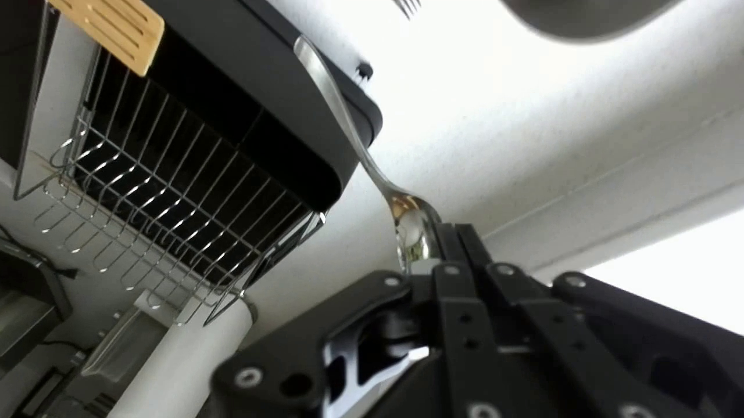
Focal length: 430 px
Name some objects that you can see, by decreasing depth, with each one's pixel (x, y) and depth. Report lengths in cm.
- white paper towel roll: [173, 382]; 74.5 cm
- metal wire dish rack: [164, 203]; 63.3 cm
- black plastic tray: [250, 43]; 38.6 cm
- yellow slotted spatula: [131, 31]; 34.2 cm

